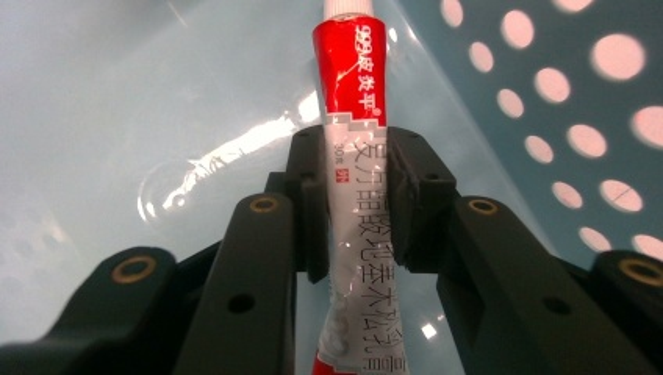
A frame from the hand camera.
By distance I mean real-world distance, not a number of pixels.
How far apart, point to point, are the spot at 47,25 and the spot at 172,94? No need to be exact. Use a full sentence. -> The distance of the spot at 47,25 from the spot at 172,94 is about 45 mm.
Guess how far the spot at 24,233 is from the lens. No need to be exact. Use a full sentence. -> From where the picture was taken, the spot at 24,233 is about 110 mm away.
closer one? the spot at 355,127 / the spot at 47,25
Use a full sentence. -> Between the spot at 355,127 and the spot at 47,25, the one that comes first in depth is the spot at 355,127.
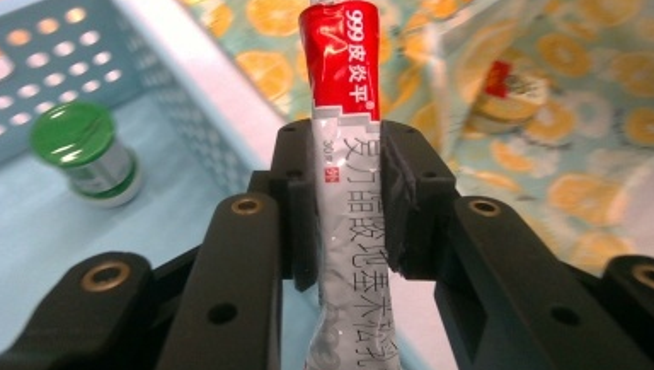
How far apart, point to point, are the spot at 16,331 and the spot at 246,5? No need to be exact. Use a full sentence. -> The distance of the spot at 16,331 from the spot at 246,5 is about 268 mm.
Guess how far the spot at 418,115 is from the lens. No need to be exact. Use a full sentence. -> From where the picture was taken, the spot at 418,115 is about 224 mm away.
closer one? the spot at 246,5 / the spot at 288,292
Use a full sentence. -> Between the spot at 246,5 and the spot at 288,292, the one that comes first in depth is the spot at 288,292.
